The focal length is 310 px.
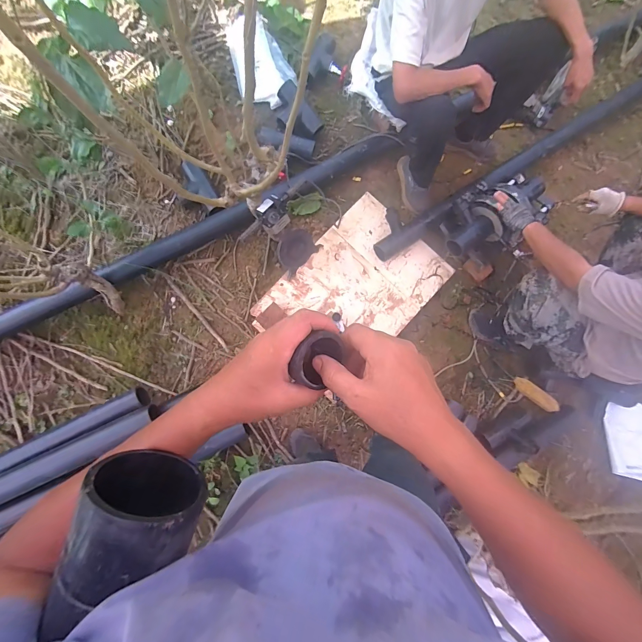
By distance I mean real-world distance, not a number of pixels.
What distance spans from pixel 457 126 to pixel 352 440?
1.478 m

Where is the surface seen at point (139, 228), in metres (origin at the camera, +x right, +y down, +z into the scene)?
(-0.810, -0.412, 1.388)

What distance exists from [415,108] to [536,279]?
2.313 feet

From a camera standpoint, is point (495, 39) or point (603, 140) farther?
point (603, 140)

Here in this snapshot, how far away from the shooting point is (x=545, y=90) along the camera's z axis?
1520 mm

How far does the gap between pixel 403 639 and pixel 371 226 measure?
1.378 metres

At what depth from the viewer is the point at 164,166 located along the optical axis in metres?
1.434

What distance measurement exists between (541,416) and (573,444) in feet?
0.616

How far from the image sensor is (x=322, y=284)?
1375 millimetres

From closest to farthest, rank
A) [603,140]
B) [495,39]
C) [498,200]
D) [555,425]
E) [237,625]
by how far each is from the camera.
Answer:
[237,625] < [498,200] < [495,39] < [555,425] < [603,140]

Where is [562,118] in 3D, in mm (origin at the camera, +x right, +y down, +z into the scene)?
(1240, -1037, 1598)

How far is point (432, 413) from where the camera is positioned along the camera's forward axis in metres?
0.265

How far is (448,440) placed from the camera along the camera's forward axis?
0.259 meters

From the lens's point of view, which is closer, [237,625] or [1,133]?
[237,625]

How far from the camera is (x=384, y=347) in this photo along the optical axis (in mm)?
284

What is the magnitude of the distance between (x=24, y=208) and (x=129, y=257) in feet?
1.758

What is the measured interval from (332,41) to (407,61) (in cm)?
65.1

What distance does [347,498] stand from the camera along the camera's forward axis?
306mm

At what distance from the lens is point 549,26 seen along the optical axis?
1101 millimetres

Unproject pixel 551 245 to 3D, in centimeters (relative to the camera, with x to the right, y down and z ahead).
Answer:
(71.6, -23.3, 96.7)

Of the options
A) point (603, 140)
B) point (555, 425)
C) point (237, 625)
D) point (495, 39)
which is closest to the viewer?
point (237, 625)

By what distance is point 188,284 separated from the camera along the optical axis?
4.451ft

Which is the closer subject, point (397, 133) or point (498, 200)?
point (498, 200)
